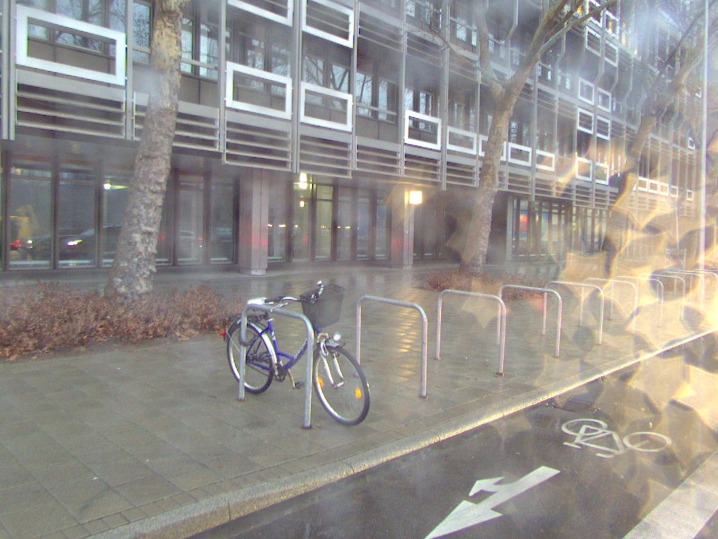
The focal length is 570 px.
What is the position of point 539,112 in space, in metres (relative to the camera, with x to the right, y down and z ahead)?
(8.18, -6.91, 26.87)

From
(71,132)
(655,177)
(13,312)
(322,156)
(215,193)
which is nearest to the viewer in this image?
(13,312)

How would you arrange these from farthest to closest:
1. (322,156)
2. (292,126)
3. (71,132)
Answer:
(322,156) → (292,126) → (71,132)

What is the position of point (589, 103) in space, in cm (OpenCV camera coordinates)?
(1219, -859, 3174)

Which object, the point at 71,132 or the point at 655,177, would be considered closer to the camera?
the point at 71,132

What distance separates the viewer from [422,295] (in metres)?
13.6

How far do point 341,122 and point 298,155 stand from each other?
216 cm

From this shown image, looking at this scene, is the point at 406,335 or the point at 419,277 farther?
the point at 419,277

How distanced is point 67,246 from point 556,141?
24.0m

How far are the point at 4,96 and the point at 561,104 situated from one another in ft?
83.9

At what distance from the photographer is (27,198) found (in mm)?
29695

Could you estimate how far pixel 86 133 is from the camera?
1216 cm

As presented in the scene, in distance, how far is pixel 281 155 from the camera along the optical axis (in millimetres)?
15442

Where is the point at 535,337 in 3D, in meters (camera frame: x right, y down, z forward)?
(2.61, 0.97, 8.97)

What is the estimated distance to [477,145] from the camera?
2311 centimetres

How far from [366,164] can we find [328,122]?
327 cm

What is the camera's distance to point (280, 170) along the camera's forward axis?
18.6 metres

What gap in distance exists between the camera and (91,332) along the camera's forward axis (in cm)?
640

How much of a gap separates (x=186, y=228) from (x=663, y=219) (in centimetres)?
4038

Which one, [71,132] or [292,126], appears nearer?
[71,132]

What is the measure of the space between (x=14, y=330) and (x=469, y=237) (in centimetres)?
1195

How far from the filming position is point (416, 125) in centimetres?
2210

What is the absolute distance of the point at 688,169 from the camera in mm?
49956
